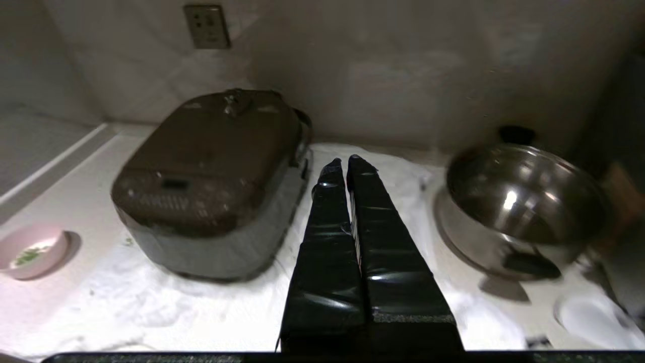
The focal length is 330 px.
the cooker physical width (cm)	29
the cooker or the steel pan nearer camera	cooker
